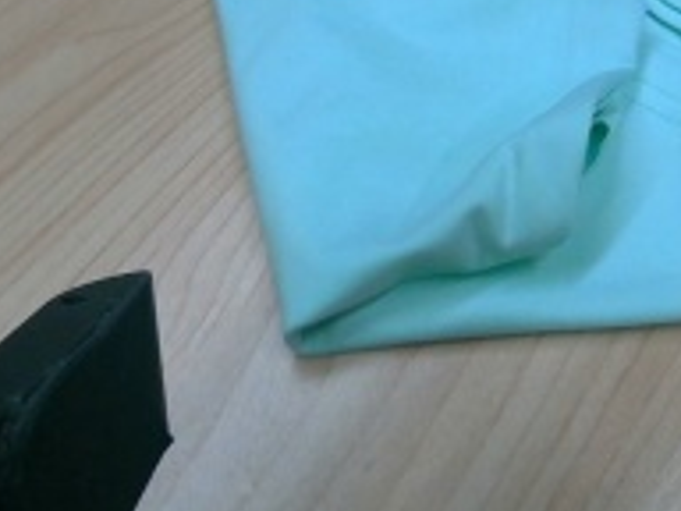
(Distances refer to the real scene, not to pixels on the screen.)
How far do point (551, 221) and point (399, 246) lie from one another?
0.031m

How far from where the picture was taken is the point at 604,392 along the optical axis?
0.146 m

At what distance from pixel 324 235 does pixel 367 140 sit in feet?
0.100

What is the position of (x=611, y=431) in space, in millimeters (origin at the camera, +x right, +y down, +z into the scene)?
(52, 33, 141)

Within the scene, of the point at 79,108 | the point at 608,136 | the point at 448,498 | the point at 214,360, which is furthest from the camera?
the point at 79,108

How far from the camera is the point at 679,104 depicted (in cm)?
18.2

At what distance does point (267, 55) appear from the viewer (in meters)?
0.202

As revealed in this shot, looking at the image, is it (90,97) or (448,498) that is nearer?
(448,498)

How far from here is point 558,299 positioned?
0.511 ft

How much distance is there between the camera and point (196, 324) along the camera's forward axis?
0.163 meters

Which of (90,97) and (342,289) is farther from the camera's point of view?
(90,97)

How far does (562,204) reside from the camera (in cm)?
15.4

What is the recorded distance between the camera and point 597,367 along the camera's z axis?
0.149 meters

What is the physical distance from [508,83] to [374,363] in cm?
8.1

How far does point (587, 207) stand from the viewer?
0.169 metres

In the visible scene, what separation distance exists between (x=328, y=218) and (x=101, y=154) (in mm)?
61

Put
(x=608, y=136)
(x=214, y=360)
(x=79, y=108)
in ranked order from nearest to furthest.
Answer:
(x=214, y=360) < (x=608, y=136) < (x=79, y=108)

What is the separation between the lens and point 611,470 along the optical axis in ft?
0.451

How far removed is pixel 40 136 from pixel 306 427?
0.104 meters

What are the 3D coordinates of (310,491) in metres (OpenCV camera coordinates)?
(-0.006, 0.044, 0.141)

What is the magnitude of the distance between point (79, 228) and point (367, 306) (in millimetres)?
71

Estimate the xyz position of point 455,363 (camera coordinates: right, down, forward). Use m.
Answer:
(0.023, 0.022, 0.152)
